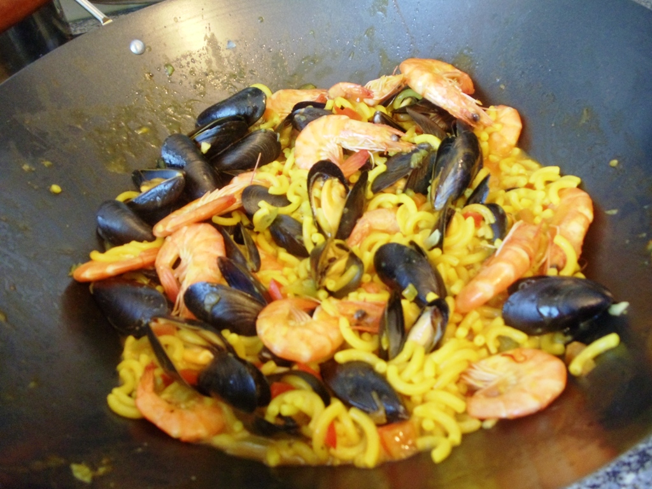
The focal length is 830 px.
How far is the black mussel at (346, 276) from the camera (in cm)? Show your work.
Endpoints: (336, 240), (336, 297)
Physical size ≈ 3.6 cm
Size in pixels = 297 - 240 = 57 px
Distance = focal length × physical size / size in pixels = 830 × 3.6 / 57 = 52.4 cm
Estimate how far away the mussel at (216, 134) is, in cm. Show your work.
Endpoints: (199, 148), (244, 118)
Physical size ≈ 3.8 cm
Size in pixels = √((244 - 199)² + (148 - 118)²) = 54 px
Distance = focal length × physical size / size in pixels = 830 × 3.8 / 54 = 58.4 cm
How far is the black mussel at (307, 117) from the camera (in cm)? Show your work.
Endpoints: (295, 129), (329, 110)
Physical size ≈ 3.0 cm
Size in pixels = √((329 - 295)² + (129 - 110)²) = 39 px
Distance = focal length × physical size / size in pixels = 830 × 3.0 / 39 = 63.8 cm
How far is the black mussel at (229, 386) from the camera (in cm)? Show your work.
Endpoints: (204, 368), (270, 400)
Physical size ≈ 4.1 cm
Size in pixels = √((270 - 204)² + (400 - 368)²) = 73 px
Distance = focal length × physical size / size in pixels = 830 × 4.1 / 73 = 46.6 cm
